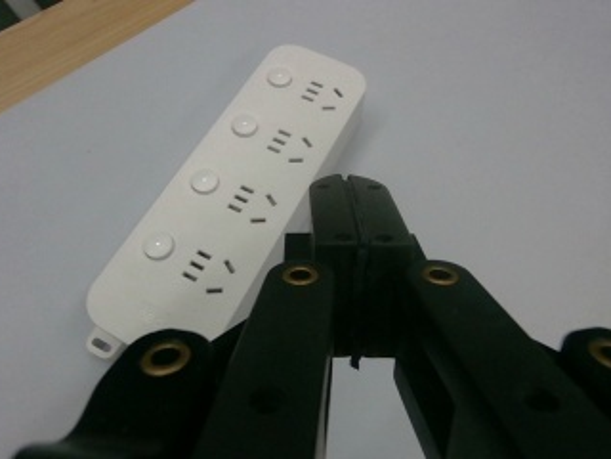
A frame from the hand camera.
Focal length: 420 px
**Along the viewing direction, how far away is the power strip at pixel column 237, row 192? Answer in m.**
0.22 meters.

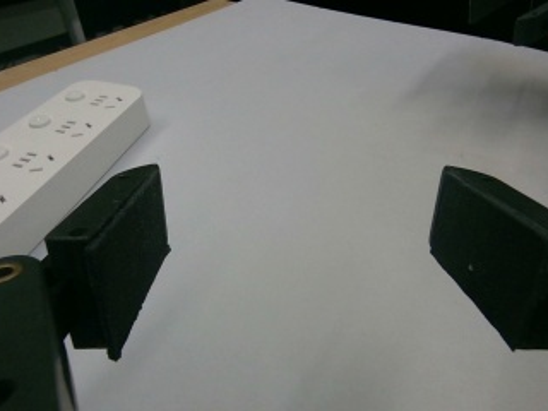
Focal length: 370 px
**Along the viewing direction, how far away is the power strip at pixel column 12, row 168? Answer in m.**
0.23 meters.

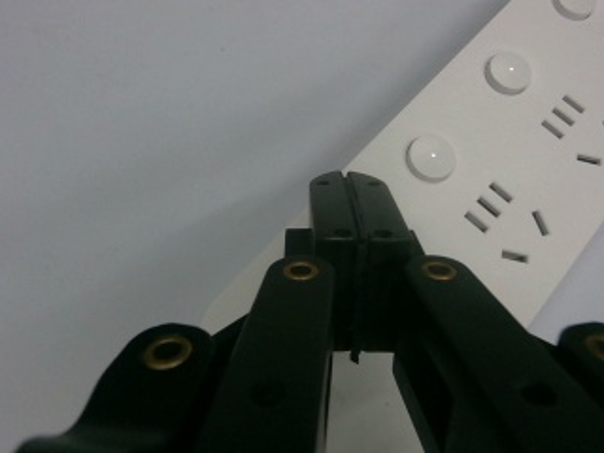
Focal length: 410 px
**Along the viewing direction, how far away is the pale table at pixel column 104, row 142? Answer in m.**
0.15 meters.

